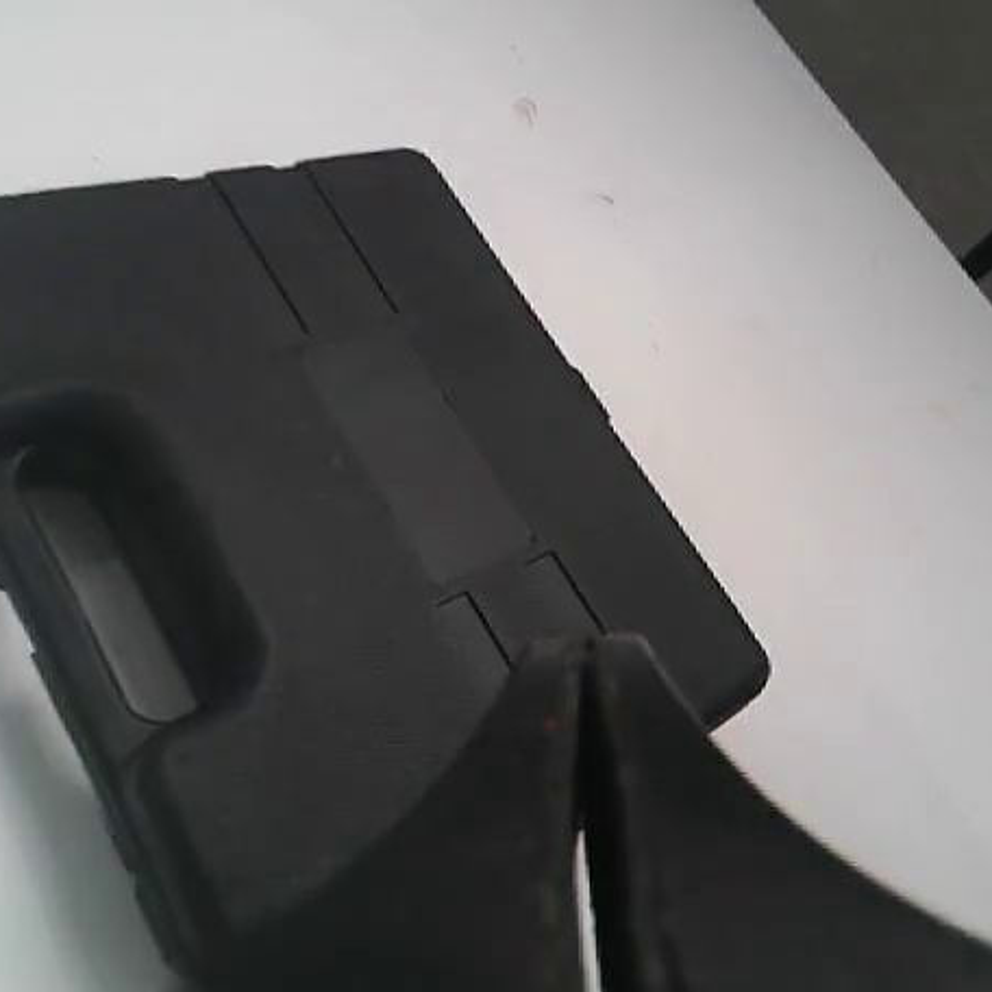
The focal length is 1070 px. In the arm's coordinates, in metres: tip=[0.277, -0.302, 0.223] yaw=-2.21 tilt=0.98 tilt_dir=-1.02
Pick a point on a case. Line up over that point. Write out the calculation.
Case: at (318, 499)
Spot straight below the gripper: (200, 941)
Gap right in the picture ~ 0.015 m
Gap up in the picture ~ 0.131 m
Picture right, in the arm's axes = (cos(yaw), sin(yaw)) = (cos(-2.21), sin(-2.21)) = (-0.597, -0.803)
Picture up, in the arm's axes = (-sin(yaw), cos(yaw)) = (0.803, -0.597)
Move = gap right * picture right + gap up * picture up = 0.015 * (-0.597, -0.803) + 0.131 * (0.803, -0.597) = (0.096, -0.090) m
Goal = tip + move = (0.277, -0.302) + (0.096, -0.090) = (0.373, -0.392) m
Distance to move = sqrt(0.096**2 + (-0.090)**2) = 0.132 m
Lined up already (within 0.02 m)? 0.132 >= 0.02, so no
